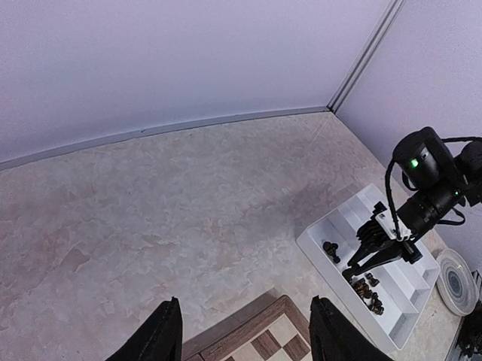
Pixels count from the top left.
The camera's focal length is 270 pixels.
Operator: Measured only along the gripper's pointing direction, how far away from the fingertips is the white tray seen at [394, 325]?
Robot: 6.2 inches along the approach axis.
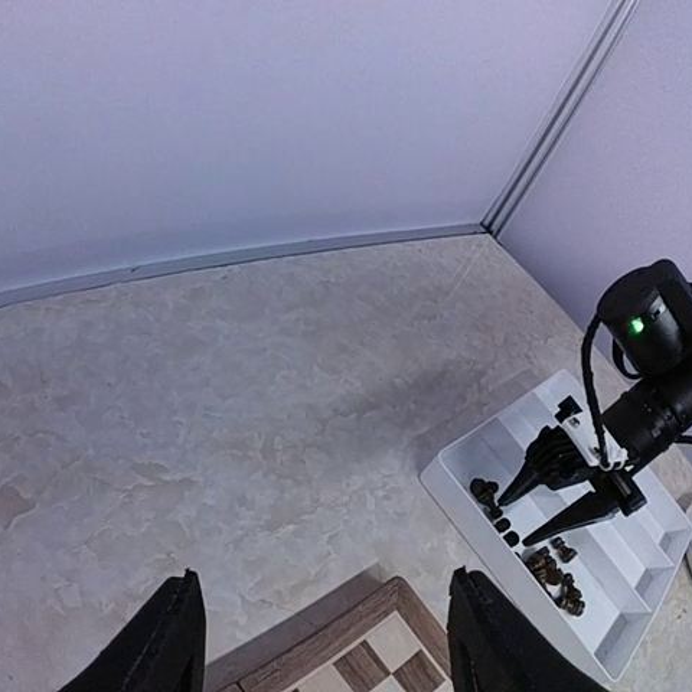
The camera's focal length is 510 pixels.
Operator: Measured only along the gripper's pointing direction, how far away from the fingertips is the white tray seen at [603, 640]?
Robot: 5.8 inches along the approach axis.
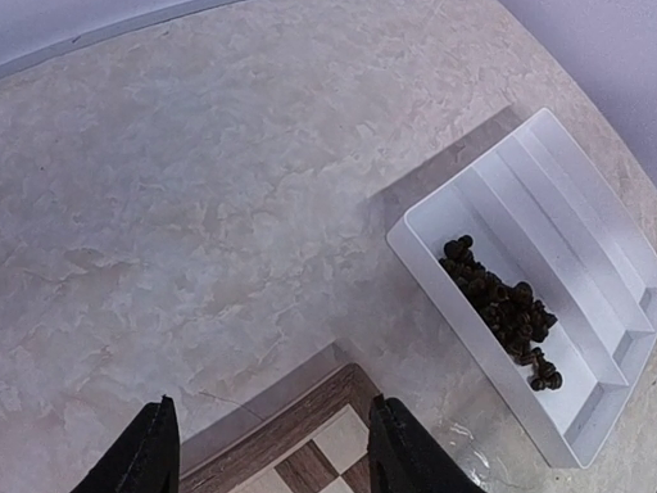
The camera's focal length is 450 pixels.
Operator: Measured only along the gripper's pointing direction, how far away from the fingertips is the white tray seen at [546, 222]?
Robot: 11.1 inches along the approach axis.
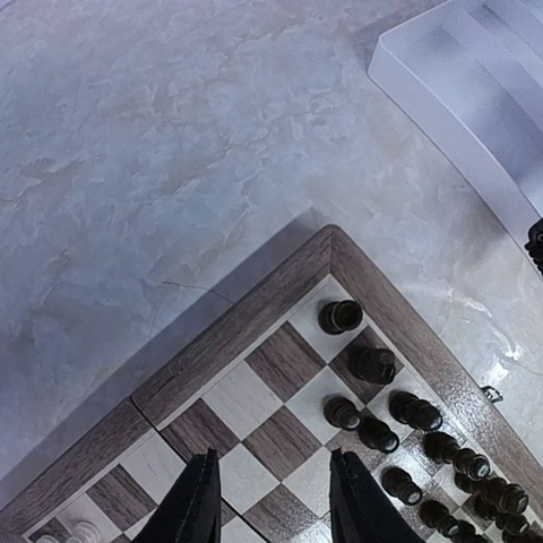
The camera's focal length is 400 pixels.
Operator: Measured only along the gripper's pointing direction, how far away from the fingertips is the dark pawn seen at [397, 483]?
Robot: 1.9 inches along the approach axis.
